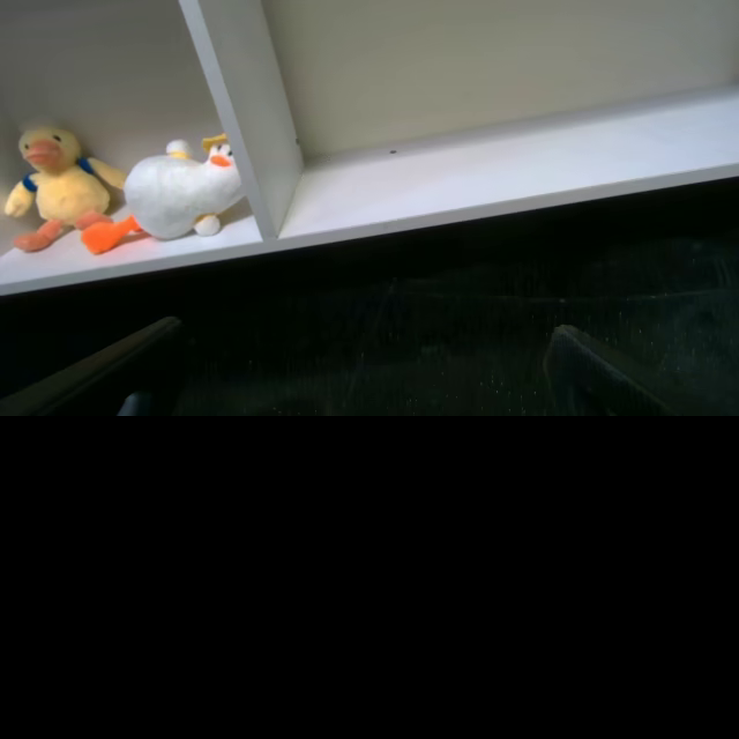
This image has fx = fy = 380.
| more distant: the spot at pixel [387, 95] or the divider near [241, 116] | the spot at pixel [387, 95] |
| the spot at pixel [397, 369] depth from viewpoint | 28.8 centimeters |
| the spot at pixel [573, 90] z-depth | 44.2 centimeters |
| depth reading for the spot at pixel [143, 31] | 38.3 centimeters |
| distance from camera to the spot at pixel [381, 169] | 41.9 centimeters |
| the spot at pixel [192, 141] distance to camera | 43.7 centimeters |
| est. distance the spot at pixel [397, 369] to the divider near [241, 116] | 22.6 centimeters |
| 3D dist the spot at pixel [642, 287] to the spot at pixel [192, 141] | 46.9 centimeters |
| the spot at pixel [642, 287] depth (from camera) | 30.5 centimeters |
